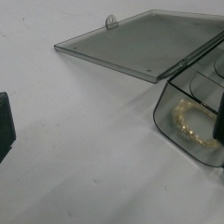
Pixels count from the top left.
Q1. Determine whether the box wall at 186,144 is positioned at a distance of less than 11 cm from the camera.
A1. No.

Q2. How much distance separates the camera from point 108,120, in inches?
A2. 6 in.

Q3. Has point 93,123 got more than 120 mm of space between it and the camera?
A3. Yes.

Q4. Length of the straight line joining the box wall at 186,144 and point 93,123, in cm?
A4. 7 cm.

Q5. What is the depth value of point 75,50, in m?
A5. 0.21 m.

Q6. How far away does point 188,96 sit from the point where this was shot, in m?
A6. 0.13 m.

